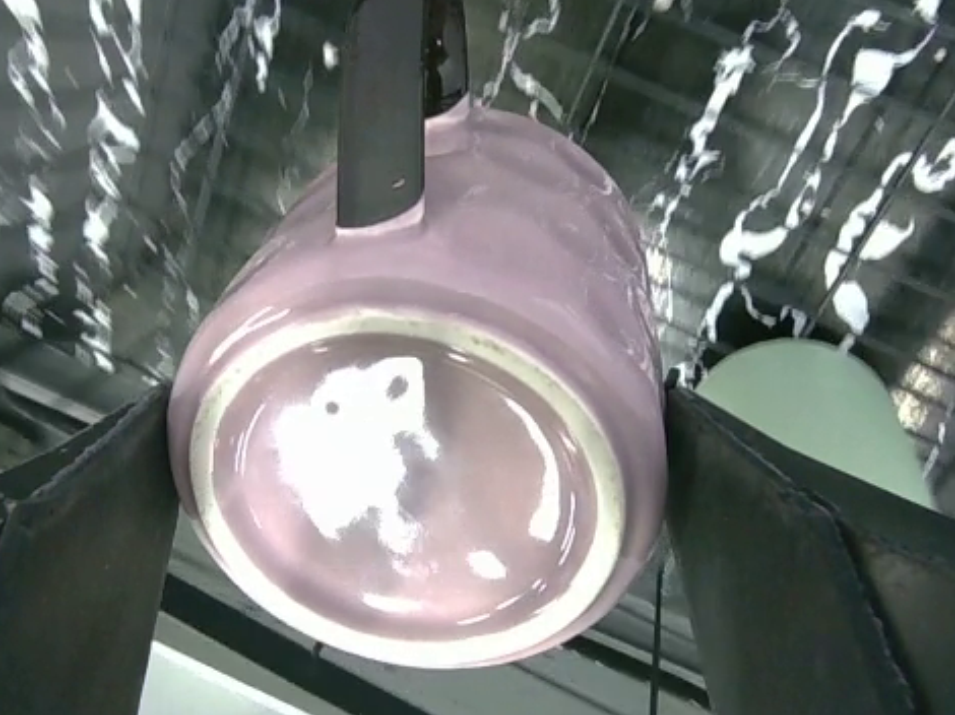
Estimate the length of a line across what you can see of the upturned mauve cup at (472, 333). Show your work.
Real size ≈ 11.0 cm
Endpoints: (327, 645), (564, 137)
Size in the image = sqrt((564 - 327)^2 + (645 - 137)^2) = 561 px
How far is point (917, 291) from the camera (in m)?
0.307
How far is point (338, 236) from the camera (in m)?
0.121
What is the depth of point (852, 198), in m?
0.302
